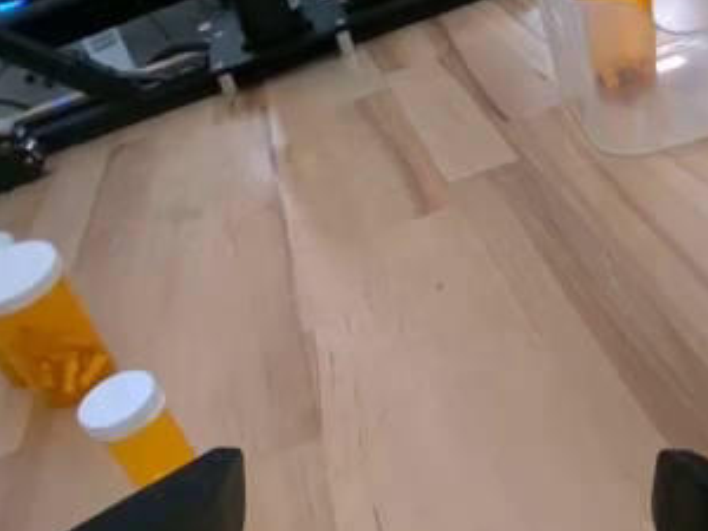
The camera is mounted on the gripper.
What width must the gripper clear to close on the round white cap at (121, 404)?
1.0 in
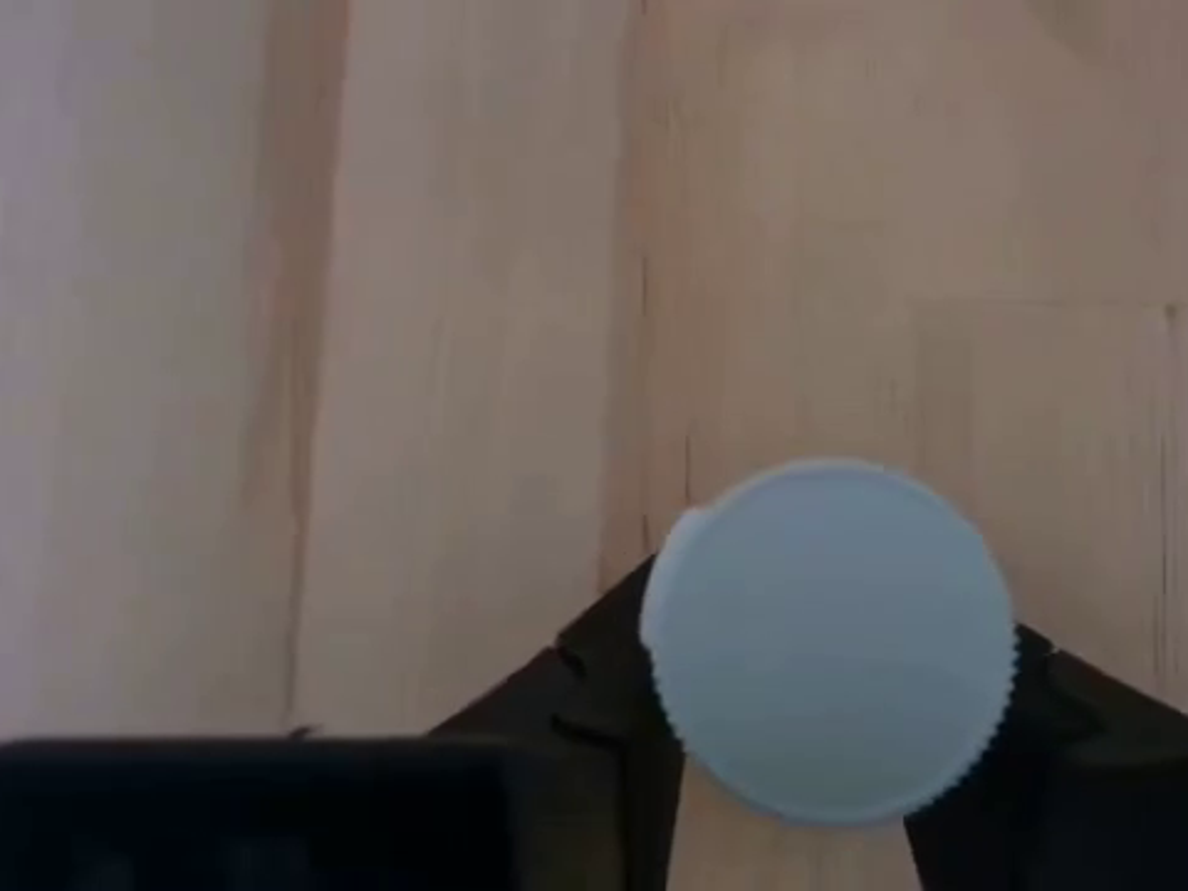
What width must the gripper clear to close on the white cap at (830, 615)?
1.1 in
